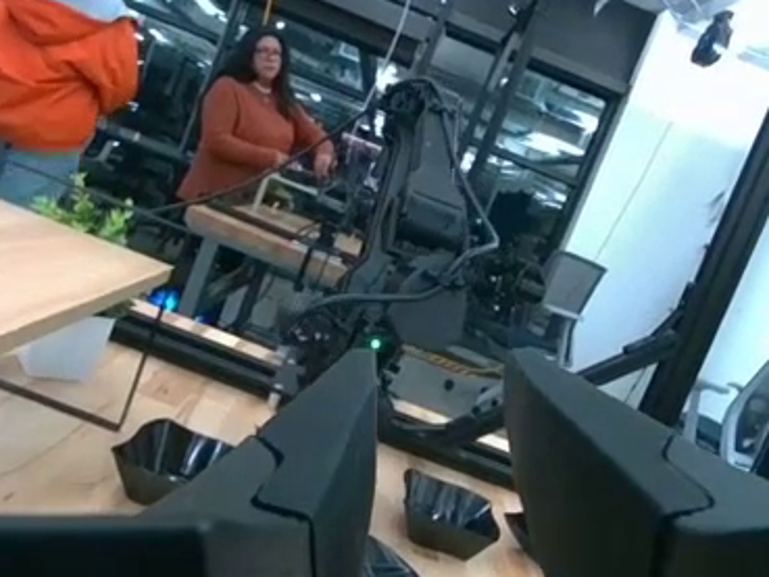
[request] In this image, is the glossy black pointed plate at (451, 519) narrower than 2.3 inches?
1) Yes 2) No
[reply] 2
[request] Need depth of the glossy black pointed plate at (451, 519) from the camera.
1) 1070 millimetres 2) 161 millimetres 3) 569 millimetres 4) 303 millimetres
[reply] 3
